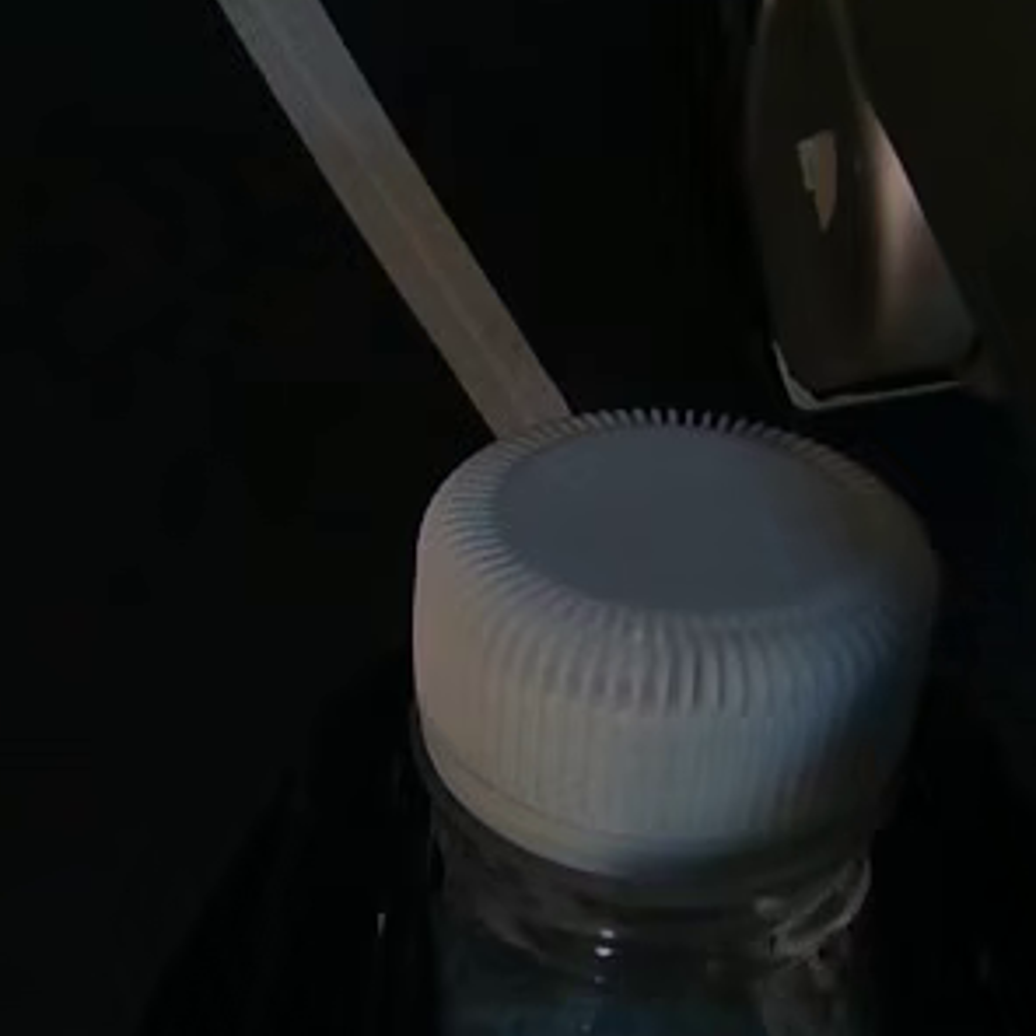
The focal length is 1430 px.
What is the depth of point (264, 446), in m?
0.404
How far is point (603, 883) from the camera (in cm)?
7.3
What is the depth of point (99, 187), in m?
0.409
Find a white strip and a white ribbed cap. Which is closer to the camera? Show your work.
White strip: at (393, 215), depth ≈ 41.5 cm
White ribbed cap: at (673, 610), depth ≈ 7.0 cm
Comparison: 7.0 < 41.5
Closer to the camera: white ribbed cap
